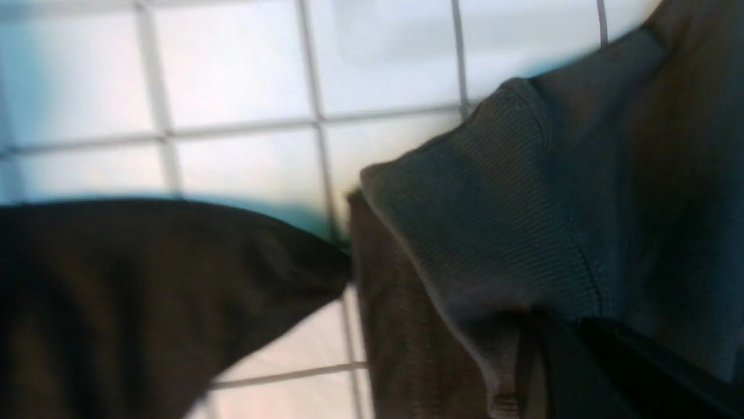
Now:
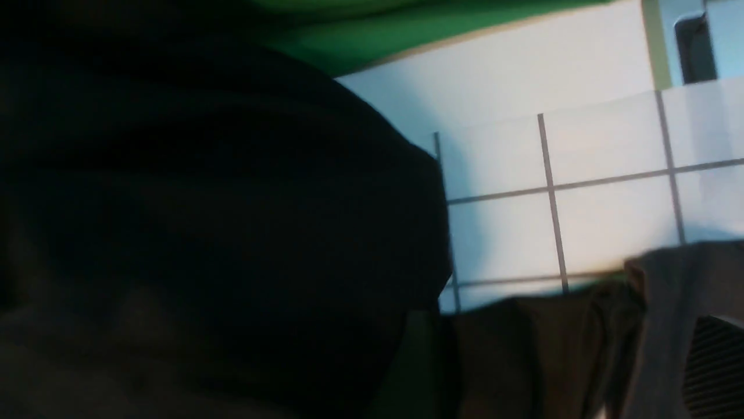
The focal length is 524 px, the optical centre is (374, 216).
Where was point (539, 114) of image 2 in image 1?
out of view
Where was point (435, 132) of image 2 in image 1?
out of view
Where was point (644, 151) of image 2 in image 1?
out of view
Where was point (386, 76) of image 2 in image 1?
out of view
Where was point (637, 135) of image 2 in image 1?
out of view
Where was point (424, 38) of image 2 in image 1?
out of view
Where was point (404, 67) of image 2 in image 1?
out of view
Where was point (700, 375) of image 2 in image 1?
on the gripper
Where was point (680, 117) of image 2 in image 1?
out of view
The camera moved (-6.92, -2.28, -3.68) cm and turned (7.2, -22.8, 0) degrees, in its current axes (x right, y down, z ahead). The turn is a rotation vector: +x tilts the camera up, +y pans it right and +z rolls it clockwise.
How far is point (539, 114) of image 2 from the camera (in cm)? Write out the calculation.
Same point in image 1: out of view, so can't triangulate
Depth: about 21.9 cm
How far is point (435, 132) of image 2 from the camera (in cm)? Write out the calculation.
Same point in image 1: out of view, so can't triangulate
Depth: about 23.3 cm
